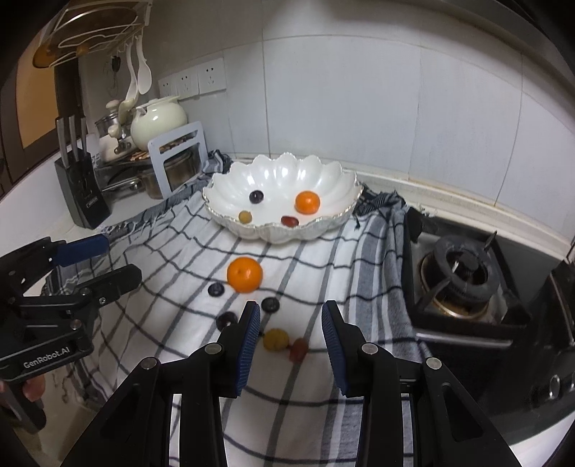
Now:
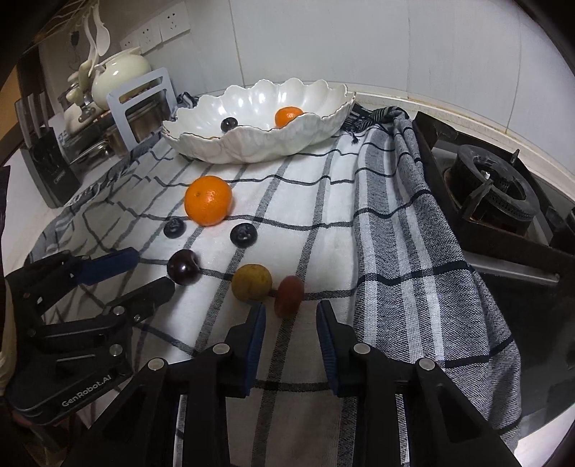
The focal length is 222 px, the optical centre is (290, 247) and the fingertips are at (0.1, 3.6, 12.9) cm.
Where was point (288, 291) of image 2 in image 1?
[298, 346]
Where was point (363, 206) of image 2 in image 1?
[353, 292]
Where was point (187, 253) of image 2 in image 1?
[232, 315]
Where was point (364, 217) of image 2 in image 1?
[353, 301]
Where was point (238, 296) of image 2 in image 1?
[267, 348]
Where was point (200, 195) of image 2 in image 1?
[241, 273]
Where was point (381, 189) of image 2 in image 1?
[369, 277]
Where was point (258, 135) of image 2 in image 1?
[285, 230]
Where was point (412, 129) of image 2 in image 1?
[402, 225]
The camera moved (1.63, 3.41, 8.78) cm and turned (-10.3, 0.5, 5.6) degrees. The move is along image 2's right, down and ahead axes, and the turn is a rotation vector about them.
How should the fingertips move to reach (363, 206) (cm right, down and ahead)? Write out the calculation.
Match in image 1: (353, 292)
Lens distortion: too large to triangulate
Depth ~ 17.3 cm
Right of the camera ~ 6.0 cm
Down from the camera ~ -3.3 cm
From the fingertips = (right, down, depth) - fingertips = (6.0, -3.3, 17.3) - (0.1, 3.6, 12.9) = (5.9, -6.9, 4.4) cm
Between the fingers? no
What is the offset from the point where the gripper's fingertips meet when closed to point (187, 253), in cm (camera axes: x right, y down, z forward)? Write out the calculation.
Match in image 1: (232, 315)
Lens distortion: small
With the camera's turn undone = (232, 315) rotated by (10.3, -0.5, -5.6) degrees = (237, 279)
Shift in x = 237 - 187 = 50 px
Pixels from centre = 237 - 290 = -53 px
Depth = (focal length * move right - pixels from centre * move ahead) / shift = (222 * 1.63 - (-53) * 8.78) / 50 = (361.86 - (-465.34)) / 50 = 827.2 / 50 = 16.5 cm
Right of the camera ~ -8.3 cm
Down from the camera ~ 0.5 cm
From the fingertips = (right, down, depth) - fingertips = (-8.3, 0.5, 16.5) - (0.1, 3.6, 12.9) = (-8.4, -3.1, 3.6) cm
Between the fingers? no
